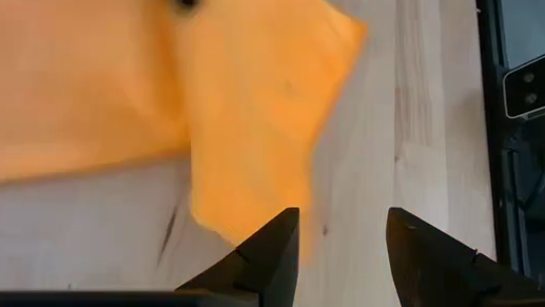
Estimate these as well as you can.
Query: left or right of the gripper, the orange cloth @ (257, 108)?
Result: Left.
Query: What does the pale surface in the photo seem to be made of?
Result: Wood
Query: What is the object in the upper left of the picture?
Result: An orange cloth
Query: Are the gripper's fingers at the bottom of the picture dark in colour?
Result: Yes
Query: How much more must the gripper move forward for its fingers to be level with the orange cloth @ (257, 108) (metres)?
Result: 0.108 m.
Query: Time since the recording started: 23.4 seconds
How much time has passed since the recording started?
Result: 23.4 seconds
